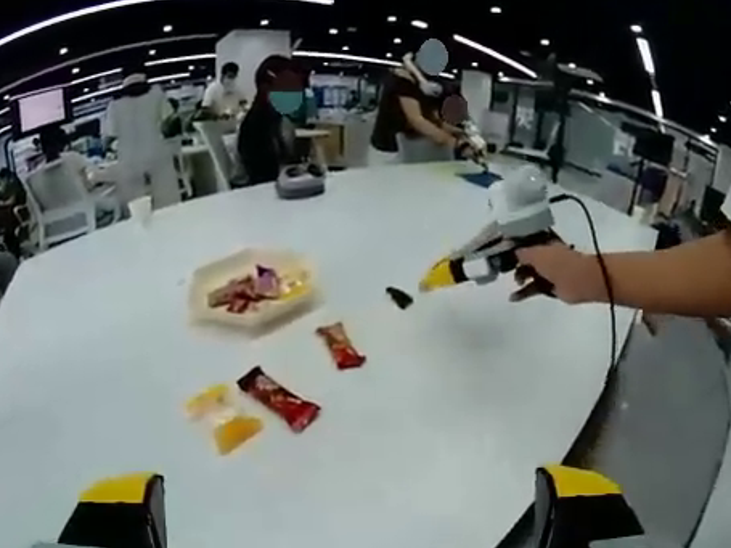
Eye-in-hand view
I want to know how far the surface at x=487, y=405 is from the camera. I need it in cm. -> roughly 35.0 cm
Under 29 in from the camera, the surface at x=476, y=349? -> yes
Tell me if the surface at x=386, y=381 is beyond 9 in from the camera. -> yes
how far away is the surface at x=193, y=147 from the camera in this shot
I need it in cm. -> roughly 248.5 cm
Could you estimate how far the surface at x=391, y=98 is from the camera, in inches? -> roughly 61.1 in
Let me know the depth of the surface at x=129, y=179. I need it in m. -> roughly 1.880 m
